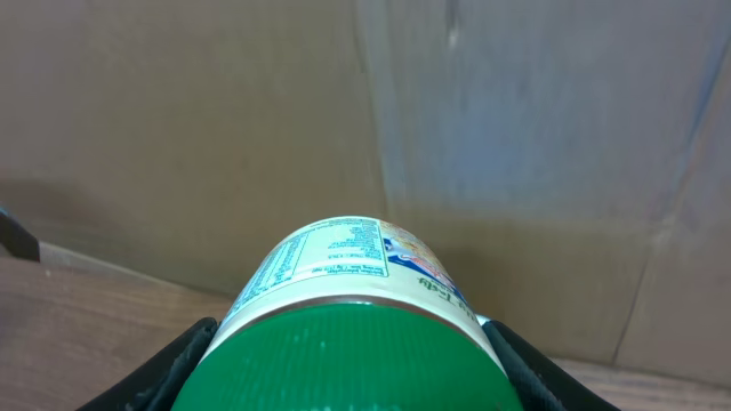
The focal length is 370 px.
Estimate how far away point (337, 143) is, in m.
0.219
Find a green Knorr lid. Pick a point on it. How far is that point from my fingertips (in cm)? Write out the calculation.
Where the fingertips would meet: at (361, 339), depth ~ 9.5 cm
Green Knorr lid: at (331, 357), depth ~ 6.1 cm
Forward = object depth - fingertip depth = 6.1 - 9.5 = -3.4 cm
Right of the fingertips ~ -0.5 cm
Down from the fingertips ~ -0.9 cm
Distance = sqrt(forward**2 + right**2 + down**2) = sqrt((-3.4)**2 + (-0.5)**2 + (-0.9)**2) = 3.6 cm
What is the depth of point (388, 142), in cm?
20.7
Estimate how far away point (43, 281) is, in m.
0.445
